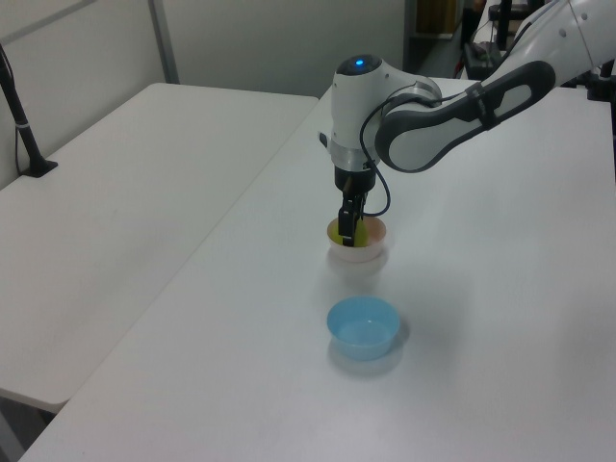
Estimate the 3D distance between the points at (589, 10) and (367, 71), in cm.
30.5
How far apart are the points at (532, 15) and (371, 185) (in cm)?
36.4
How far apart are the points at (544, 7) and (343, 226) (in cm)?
46.3
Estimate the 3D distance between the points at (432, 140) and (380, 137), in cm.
7.6
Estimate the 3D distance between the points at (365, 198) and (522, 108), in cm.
35.9
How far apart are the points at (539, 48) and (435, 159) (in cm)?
20.0
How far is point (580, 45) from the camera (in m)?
0.779
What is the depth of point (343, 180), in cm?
101.7
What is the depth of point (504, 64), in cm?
80.2
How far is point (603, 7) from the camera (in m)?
0.758
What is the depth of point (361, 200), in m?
1.056
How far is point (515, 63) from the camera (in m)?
0.792
